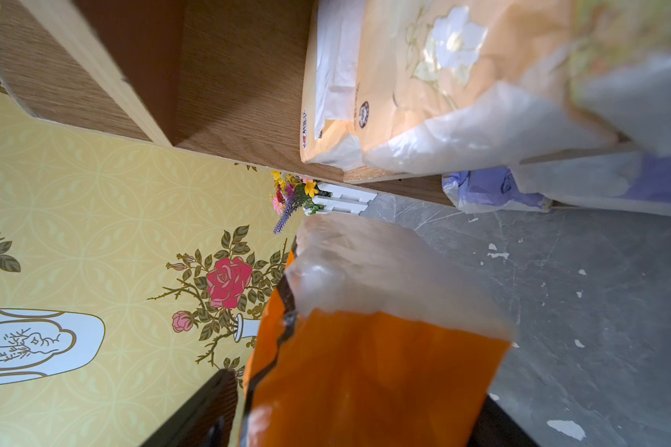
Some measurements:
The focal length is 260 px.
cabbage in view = Nope
